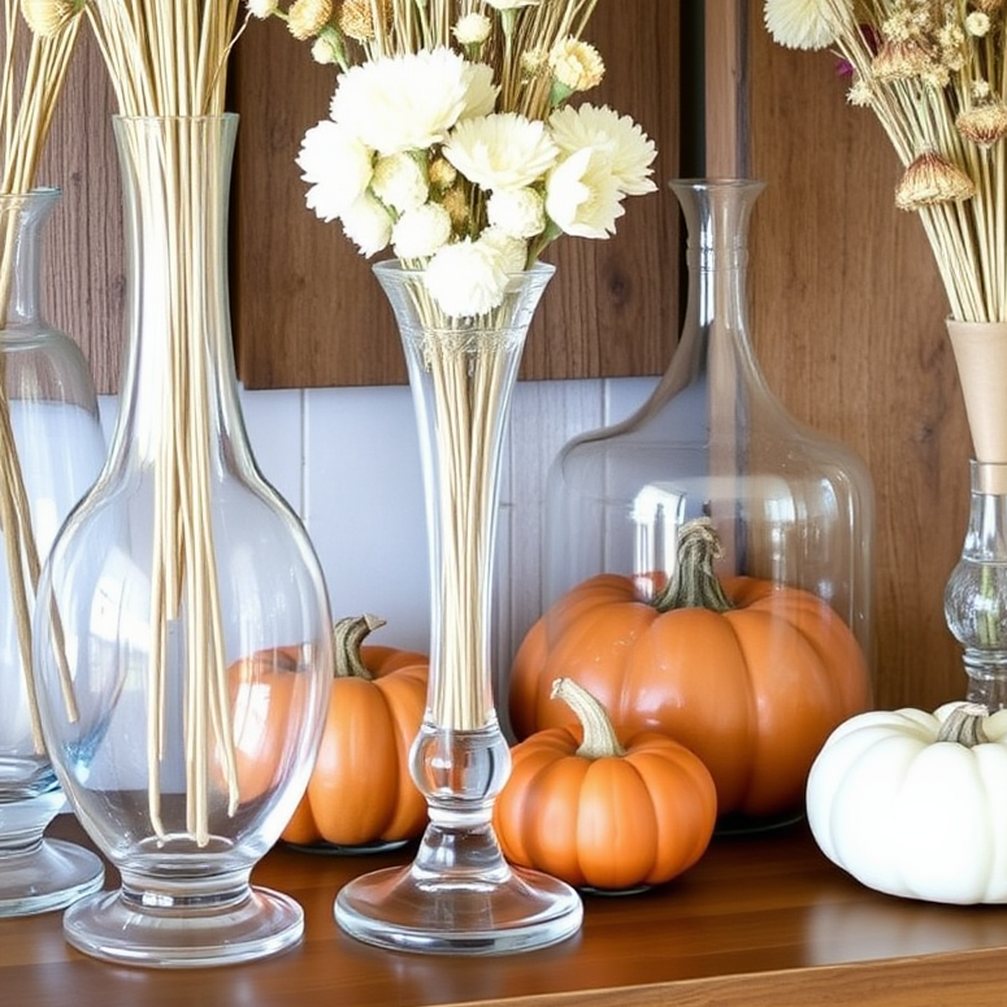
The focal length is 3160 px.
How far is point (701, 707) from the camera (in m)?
1.23
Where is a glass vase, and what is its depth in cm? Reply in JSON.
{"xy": [181, 602], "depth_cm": 109.7}
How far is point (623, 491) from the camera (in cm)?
128.6
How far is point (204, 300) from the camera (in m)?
1.11
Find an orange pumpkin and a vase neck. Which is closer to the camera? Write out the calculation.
Orange pumpkin: at (702, 672), depth ≈ 122.9 cm
Vase neck: at (178, 280), depth ≈ 111.0 cm
Depths: 111.0 < 122.9
Answer: vase neck
